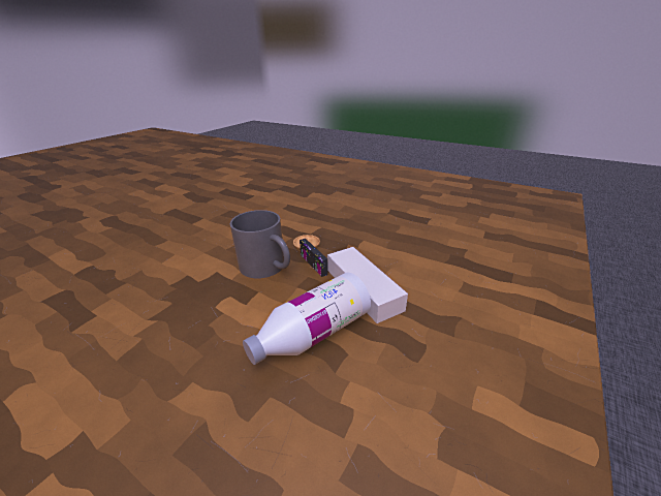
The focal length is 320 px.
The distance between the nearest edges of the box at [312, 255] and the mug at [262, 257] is 0.031 meters.
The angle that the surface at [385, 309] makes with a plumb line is 0°.
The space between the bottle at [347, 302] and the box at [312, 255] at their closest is 0.062 meters.
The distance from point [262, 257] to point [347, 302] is 0.177 meters.
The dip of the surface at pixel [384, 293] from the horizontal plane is 0°.
